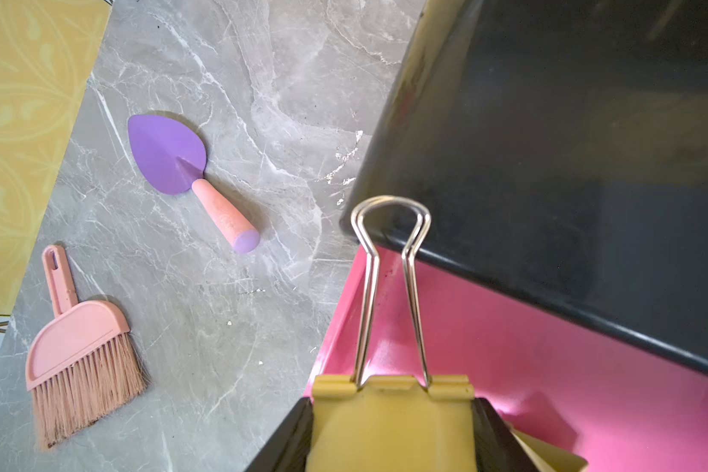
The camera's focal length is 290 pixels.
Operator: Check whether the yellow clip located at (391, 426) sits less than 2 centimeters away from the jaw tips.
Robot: Yes
